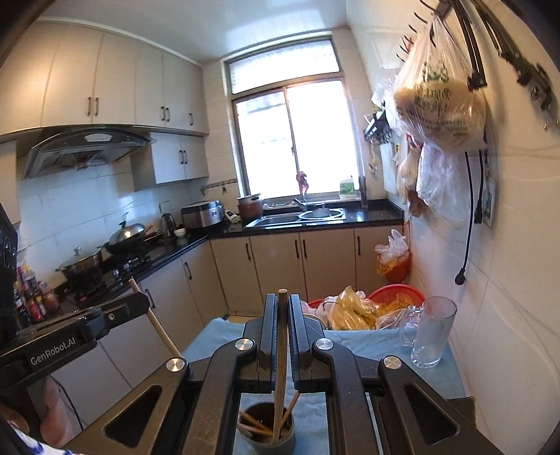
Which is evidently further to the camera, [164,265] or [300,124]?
[300,124]

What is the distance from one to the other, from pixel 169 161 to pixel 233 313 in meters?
1.433

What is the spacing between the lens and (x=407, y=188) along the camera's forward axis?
2.752ft

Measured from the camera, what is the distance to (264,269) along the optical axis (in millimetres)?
1620

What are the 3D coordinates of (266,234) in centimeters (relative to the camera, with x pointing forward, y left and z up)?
(153.9, 9.4, -5.0)

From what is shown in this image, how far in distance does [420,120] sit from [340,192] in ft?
5.056

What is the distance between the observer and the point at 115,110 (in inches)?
37.14

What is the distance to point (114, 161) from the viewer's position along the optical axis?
1.319 metres

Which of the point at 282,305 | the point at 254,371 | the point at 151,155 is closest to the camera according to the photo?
the point at 254,371

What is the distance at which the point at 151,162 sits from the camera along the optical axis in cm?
142.0

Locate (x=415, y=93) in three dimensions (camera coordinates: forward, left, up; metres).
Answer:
(0.336, -0.283, 0.289)

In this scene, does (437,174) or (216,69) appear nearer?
(437,174)

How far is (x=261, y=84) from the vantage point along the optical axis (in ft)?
6.217

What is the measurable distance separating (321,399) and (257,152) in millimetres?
2087

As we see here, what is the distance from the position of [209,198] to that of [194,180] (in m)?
0.270

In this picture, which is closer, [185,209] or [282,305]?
[282,305]

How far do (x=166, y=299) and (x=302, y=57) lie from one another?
2.387 metres

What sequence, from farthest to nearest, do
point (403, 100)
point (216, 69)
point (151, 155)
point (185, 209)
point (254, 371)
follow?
point (216, 69) > point (185, 209) > point (151, 155) > point (403, 100) > point (254, 371)

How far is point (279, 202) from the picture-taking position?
2138mm

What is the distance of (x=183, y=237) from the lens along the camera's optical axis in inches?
66.47

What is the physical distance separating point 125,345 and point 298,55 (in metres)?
2.691

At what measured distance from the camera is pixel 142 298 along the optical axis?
14.3 cm

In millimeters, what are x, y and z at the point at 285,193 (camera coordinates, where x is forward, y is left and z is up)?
(2116, -57, 330)
